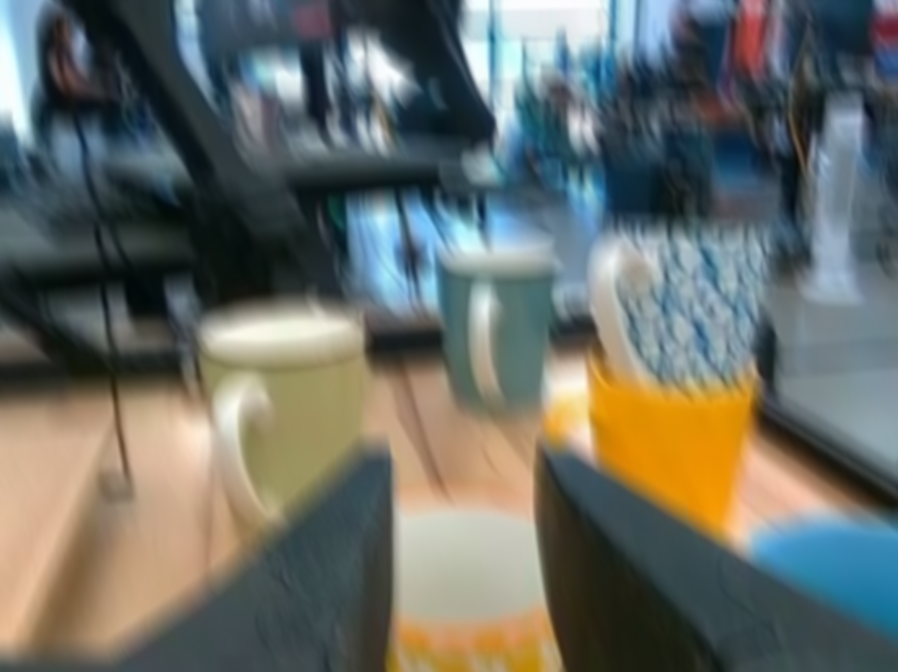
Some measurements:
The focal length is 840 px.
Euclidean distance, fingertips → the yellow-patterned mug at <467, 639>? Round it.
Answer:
approx. 14 cm
